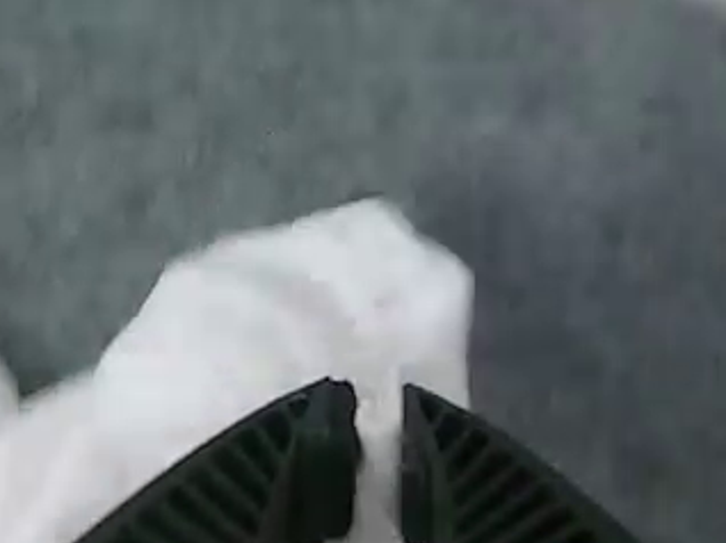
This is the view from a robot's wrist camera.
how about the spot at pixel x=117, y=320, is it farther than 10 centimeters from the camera Yep.
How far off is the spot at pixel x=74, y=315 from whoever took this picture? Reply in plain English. Around 25.3 centimeters.
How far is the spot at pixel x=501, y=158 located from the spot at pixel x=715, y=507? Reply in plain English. approx 10.8 centimeters
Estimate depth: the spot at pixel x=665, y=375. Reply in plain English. Looks like 27.1 centimeters.
